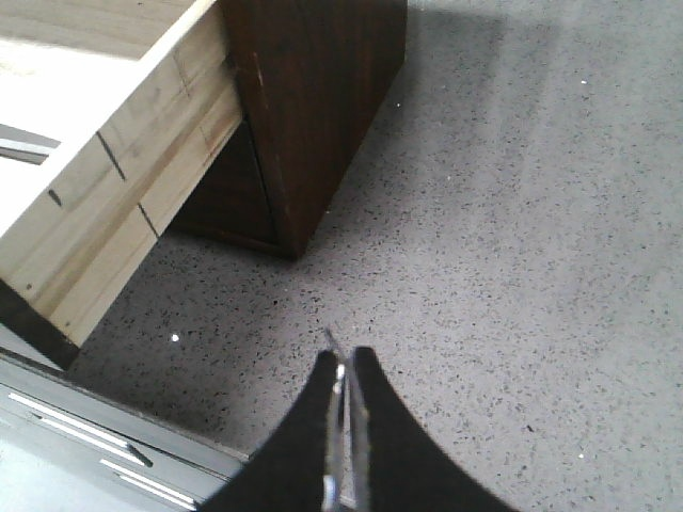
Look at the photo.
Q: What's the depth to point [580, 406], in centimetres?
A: 27.8 centimetres
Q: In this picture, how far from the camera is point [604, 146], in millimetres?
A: 400 millimetres
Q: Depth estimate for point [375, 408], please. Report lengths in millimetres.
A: 87 millimetres
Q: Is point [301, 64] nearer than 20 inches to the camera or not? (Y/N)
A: Y
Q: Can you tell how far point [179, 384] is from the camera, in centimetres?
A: 30.2 centimetres
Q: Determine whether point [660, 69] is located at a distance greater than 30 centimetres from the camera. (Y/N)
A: Y
